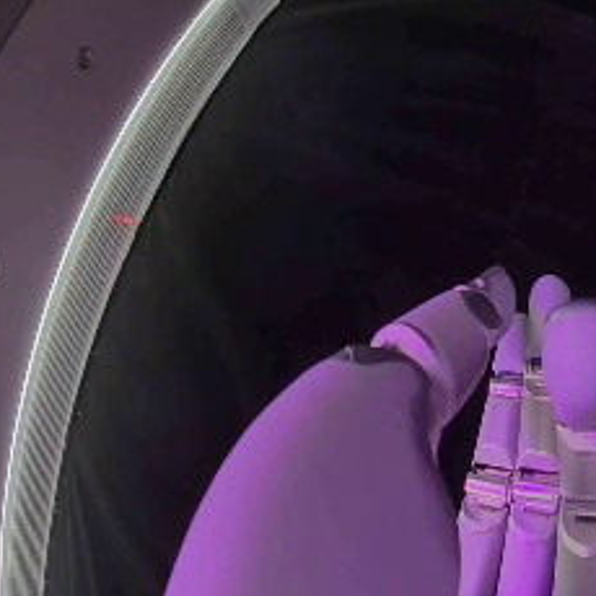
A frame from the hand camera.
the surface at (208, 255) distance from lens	1.06m
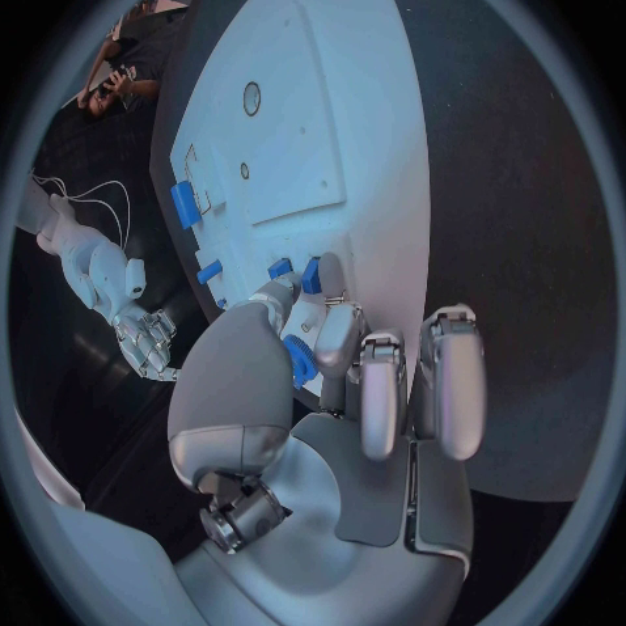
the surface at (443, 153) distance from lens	0.06m
